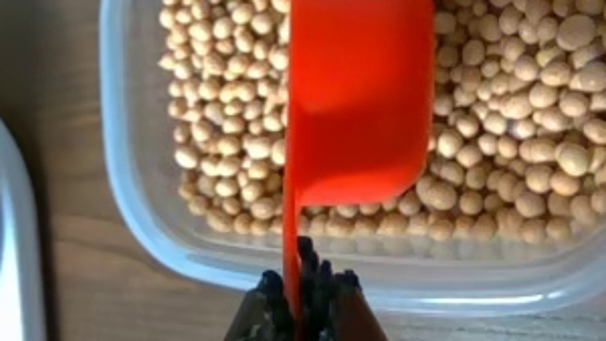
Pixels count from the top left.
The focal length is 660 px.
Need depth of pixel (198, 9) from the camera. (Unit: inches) around 8.0 inches
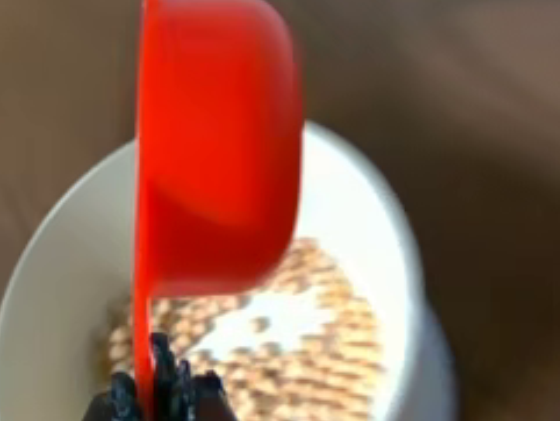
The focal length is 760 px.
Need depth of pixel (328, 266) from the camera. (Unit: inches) around 12.5 inches
